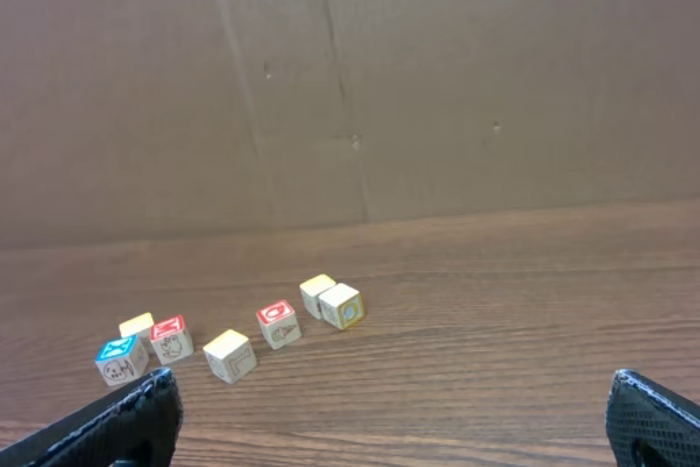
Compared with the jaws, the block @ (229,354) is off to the left.
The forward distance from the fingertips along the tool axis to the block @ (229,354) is 0.225 m.
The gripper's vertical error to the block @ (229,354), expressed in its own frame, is 0.181 m down.
